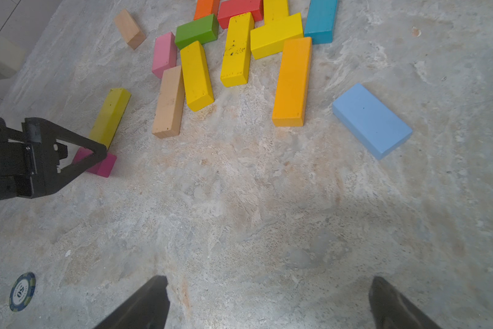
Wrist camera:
* **longest side of the light blue block (metres):** 0.062
